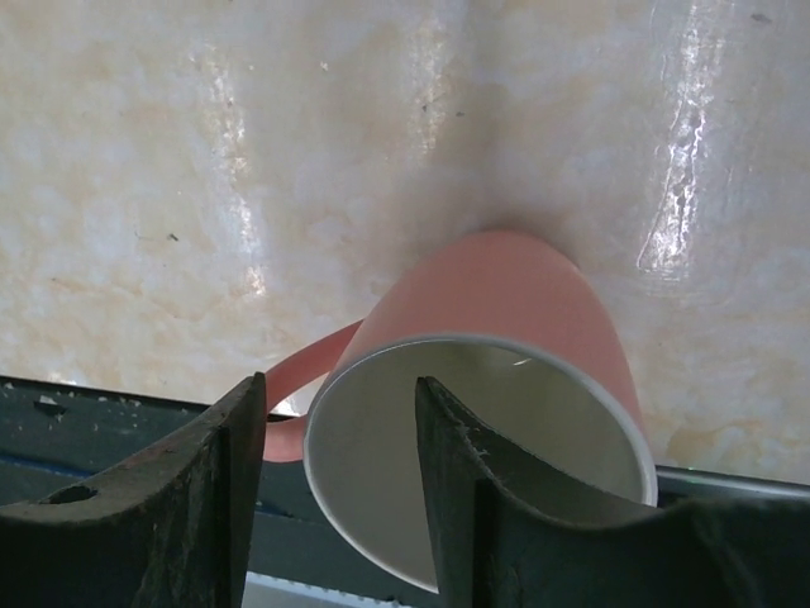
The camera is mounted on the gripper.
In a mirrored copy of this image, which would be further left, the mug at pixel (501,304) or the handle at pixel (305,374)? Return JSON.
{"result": "the mug"}
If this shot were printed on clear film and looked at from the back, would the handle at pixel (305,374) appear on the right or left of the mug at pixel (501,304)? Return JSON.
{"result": "right"}
